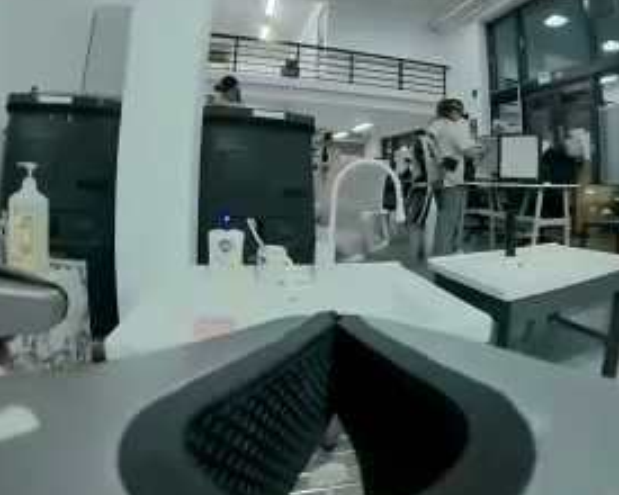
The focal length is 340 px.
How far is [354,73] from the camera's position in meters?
5.676

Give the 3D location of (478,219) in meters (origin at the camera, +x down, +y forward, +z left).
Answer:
(-0.257, 3.639, -1.914)

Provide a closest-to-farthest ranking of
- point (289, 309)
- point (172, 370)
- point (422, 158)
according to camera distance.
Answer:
point (172, 370) < point (289, 309) < point (422, 158)

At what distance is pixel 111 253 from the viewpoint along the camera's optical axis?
1.213 m

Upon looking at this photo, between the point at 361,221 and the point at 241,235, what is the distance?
3.540 ft

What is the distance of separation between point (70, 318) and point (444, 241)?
2.641m

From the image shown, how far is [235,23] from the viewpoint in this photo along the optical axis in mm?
5185

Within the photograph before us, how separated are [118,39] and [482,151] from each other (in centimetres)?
308.8

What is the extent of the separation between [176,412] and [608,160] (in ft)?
18.385

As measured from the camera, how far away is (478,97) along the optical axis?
539.6 centimetres

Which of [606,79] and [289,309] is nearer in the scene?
[289,309]

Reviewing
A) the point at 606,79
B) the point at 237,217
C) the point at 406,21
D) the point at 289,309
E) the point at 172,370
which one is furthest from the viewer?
the point at 406,21

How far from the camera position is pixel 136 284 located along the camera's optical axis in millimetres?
946

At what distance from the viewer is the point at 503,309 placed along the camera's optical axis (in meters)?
0.858

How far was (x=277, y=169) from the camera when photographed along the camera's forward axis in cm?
129.0

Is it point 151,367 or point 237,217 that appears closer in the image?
point 151,367

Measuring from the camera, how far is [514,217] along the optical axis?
3.804ft

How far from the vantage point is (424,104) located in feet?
19.789

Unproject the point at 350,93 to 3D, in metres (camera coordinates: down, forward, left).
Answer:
(-2.792, 5.753, -0.727)

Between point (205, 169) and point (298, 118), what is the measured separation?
1.309 ft

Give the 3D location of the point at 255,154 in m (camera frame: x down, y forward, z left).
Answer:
(-0.342, 1.238, 0.206)

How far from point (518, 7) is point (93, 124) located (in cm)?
663.9

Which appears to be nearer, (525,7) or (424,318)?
(424,318)
